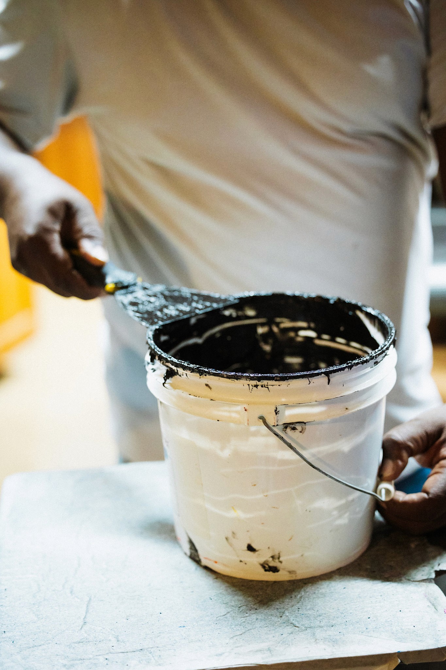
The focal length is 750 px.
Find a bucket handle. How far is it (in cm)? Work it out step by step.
Pixel: (381, 487)
Edges: (259, 418), (389, 500)
Size in pixels = √((389 - 259)² + (500 - 418)²) = 154 px
Real size ≈ 11.7 cm
Depth = focal length · real size / size in pixels = 750 · 11.7 / 154 = 57.0 cm
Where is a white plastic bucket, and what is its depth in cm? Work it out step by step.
Pixel: (247, 459)
Edges: (263, 577), (283, 294)
Size in pixels = √((283 - 263)² + (577 - 294)²) = 284 px
Real size ≈ 20.4 cm
Depth = focal length · real size / size in pixels = 750 · 20.4 / 284 = 53.9 cm
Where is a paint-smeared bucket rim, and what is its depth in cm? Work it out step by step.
Pixel: (279, 376)
Edges: (153, 360), (394, 333)
Size in pixels = √((394 - 153)² + (360 - 333)²) = 243 px
Real size ≈ 16.7 cm
Depth = focal length · real size / size in pixels = 750 · 16.7 / 243 = 51.5 cm
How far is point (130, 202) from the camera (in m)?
0.84
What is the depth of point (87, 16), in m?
0.74
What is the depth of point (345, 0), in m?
0.72
